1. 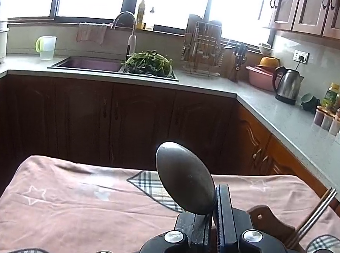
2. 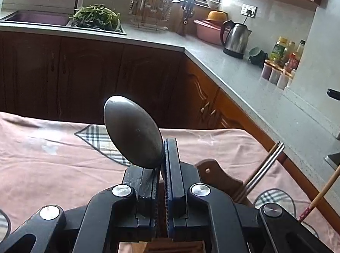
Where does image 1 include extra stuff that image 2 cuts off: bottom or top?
Top
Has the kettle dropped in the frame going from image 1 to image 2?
No
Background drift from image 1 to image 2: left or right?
Left
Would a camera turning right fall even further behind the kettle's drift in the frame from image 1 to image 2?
Yes
